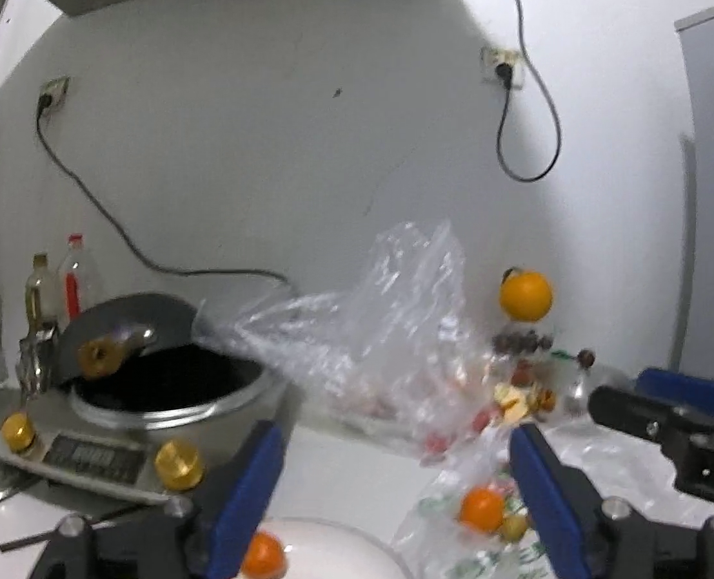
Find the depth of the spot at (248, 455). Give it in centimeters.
9.6 centimeters

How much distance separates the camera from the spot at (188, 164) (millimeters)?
686 millimeters

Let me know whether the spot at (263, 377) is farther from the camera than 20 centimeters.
yes

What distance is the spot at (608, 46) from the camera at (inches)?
27.5 inches

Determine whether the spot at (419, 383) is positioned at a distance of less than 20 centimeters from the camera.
no

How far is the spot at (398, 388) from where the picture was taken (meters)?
0.452 meters

